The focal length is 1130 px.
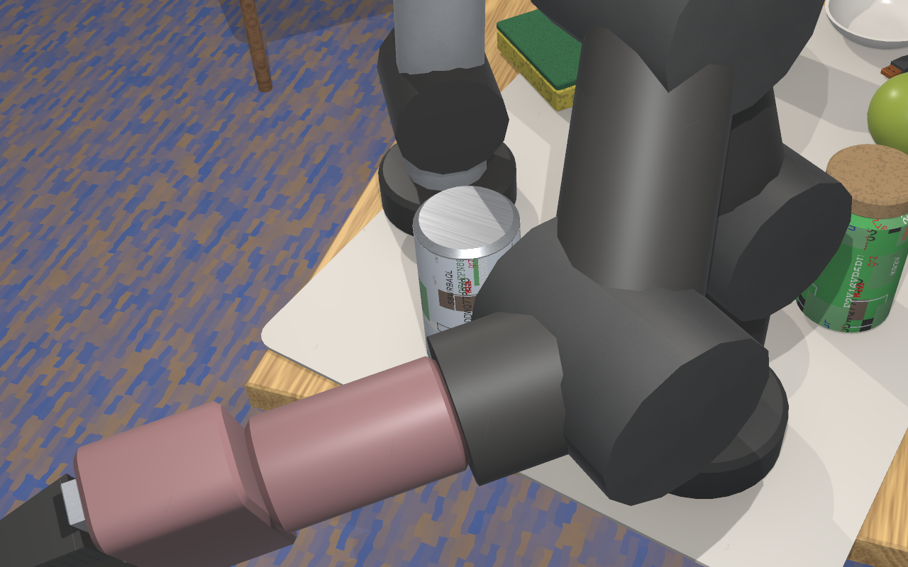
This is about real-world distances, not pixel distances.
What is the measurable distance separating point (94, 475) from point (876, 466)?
0.488 meters

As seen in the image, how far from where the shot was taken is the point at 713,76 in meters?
0.430

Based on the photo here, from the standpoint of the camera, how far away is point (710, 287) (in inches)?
21.78

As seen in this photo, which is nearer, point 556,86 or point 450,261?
point 450,261

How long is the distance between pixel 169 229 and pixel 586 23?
1.576m

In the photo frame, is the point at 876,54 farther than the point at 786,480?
Yes

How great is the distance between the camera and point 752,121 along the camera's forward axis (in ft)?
1.610

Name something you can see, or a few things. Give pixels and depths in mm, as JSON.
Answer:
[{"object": "jar", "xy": [865, 243], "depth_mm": 699}]

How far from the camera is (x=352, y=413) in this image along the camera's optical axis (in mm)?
428

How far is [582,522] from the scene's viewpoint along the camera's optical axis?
1474mm

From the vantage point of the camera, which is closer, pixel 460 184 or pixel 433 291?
pixel 433 291

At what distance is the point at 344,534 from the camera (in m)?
1.482

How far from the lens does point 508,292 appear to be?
1.463 ft

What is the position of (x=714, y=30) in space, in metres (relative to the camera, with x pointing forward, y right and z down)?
(0.417, 0.097, -0.094)

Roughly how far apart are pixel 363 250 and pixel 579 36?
1.359 feet

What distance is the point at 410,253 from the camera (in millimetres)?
844

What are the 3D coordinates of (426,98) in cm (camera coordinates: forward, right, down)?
(76.1, -1.8, -12.5)

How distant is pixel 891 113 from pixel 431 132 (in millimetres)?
354
